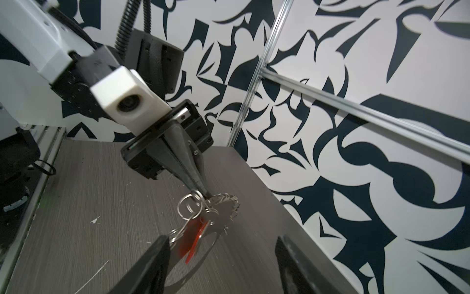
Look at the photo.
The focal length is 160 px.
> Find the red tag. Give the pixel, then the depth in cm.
<193, 236>, 15.2 centimetres
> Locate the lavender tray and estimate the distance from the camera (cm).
I can't tell, because I don't see any lavender tray.
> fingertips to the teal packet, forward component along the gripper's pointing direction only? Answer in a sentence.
I can't tell, because I don't see any teal packet.
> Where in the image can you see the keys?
<225, 202>
